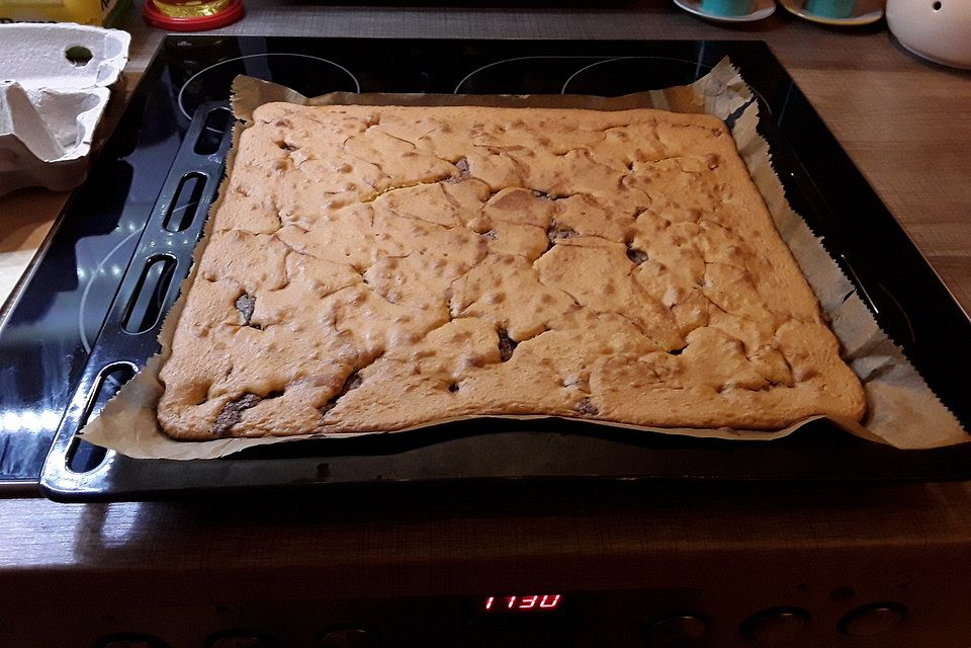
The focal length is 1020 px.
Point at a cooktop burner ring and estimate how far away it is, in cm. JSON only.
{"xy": [257, 56], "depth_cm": 86.2}
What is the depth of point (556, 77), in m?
0.86
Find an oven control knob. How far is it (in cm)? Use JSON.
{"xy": [872, 619], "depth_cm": 56.0}
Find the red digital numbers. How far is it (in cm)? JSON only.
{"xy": [522, 602], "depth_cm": 54.1}
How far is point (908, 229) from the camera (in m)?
0.70
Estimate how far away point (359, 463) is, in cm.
52.1
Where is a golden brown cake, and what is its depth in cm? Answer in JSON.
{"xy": [492, 280], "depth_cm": 64.1}
